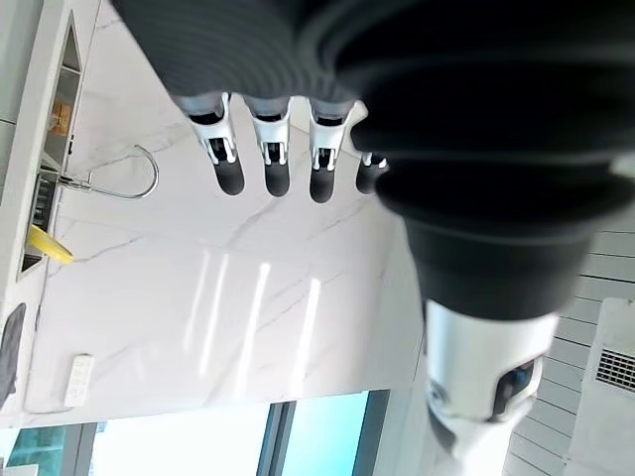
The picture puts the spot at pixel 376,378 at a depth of 2005 mm.
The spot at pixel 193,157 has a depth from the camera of 1249 mm.
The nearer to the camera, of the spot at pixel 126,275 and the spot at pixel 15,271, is the spot at pixel 15,271.
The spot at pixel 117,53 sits 1069 mm from the camera.
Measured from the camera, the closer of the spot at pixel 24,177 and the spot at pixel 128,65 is the spot at pixel 24,177.
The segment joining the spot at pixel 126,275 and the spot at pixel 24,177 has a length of 574 mm.
